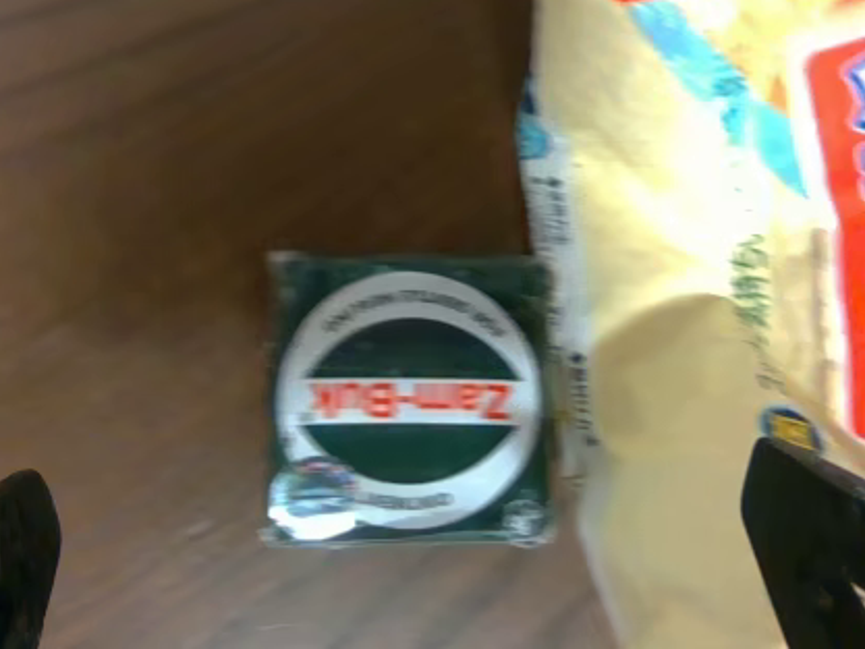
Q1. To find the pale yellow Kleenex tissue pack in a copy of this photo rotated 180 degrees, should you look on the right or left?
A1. left

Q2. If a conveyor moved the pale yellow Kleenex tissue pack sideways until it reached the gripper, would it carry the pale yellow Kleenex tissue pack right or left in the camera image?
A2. left

